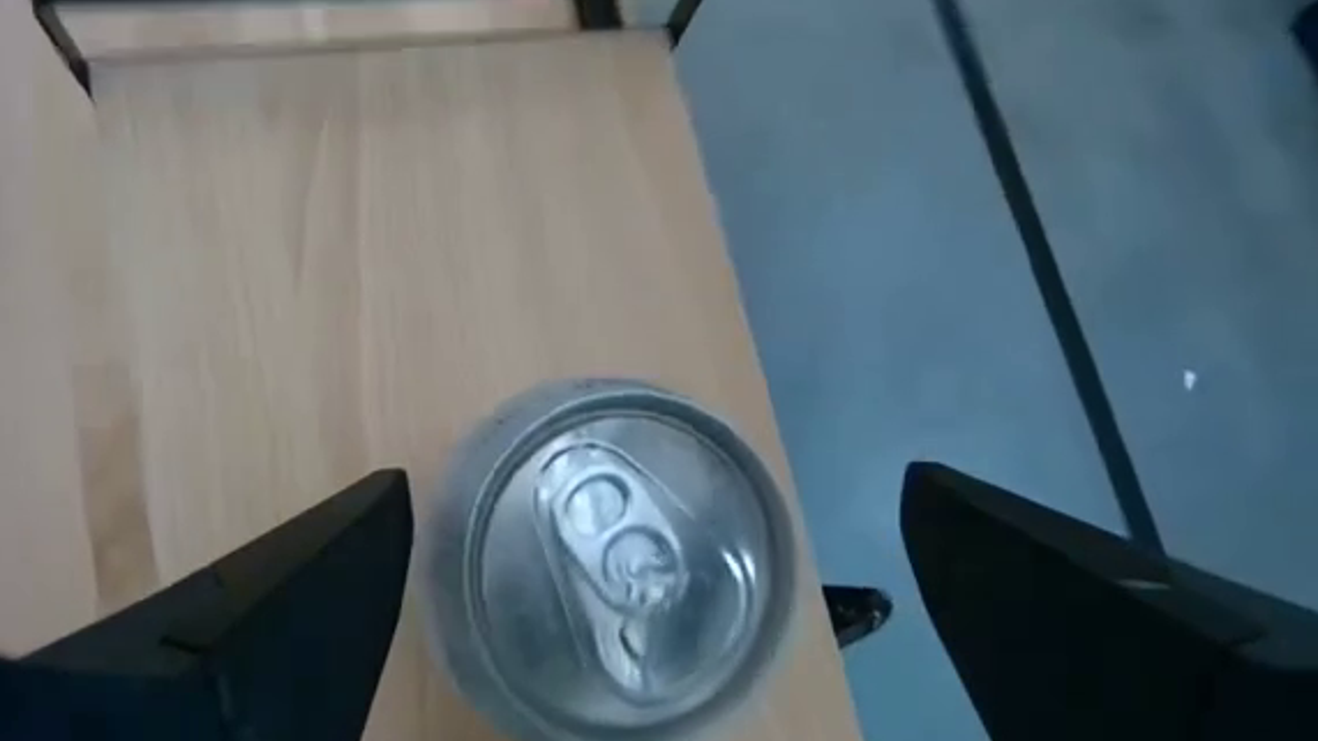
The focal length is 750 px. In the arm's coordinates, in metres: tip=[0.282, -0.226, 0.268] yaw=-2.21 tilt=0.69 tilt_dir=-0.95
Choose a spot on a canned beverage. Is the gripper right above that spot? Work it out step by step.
Canned beverage: at (610, 550)
Where the gripper would land: (640, 523)
Gap right in the image ≈ -0.005 m
Gap up in the image ≈ -0.004 m
Image right, in the arm's axes = (cos(yaw), sin(yaw)) = (cos(-2.21), sin(-2.21)) = (-0.597, -0.803)
Image up, in the arm's axes = (-sin(yaw), cos(yaw)) = (0.803, -0.597)
Move = gap right * image right + gap up * image up = -0.005 * (-0.597, -0.803) + (-0.004) * (0.803, -0.597) = (0.000, 0.006) m
Target = tip + move = (0.282, -0.226) + (0.000, 0.006) = (0.282, -0.220) m
Length of the move = sqrt(0.000^2 + 0.006^2) = 0.006 m
Lined up (within 0.02 m)? 0.006 < 0.02, so yes
